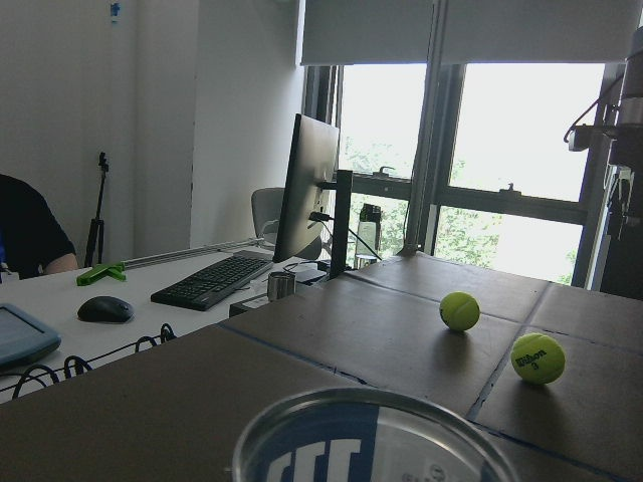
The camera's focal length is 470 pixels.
- If the arms must not cross, with one working from the image's left and the other from its right, which object goes to the right arm, the fuzzy neon yellow-green tennis ball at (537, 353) or the mouse?
- the fuzzy neon yellow-green tennis ball
- To crop the mouse out of this picture while leaving the fuzzy neon yellow-green tennis ball in, which edge, left or right, should the crop come from?
- left
- If the mouse and the fuzzy neon yellow-green tennis ball were slid sideways until both sat on one line of sight from the camera, which would be hidden behind the other, the mouse or the fuzzy neon yellow-green tennis ball?
- the mouse
- Suppose the keyboard at (204, 288) and a cup placed at the exact middle of the image trade positions. Which way does the cup travel, left or right?
- left
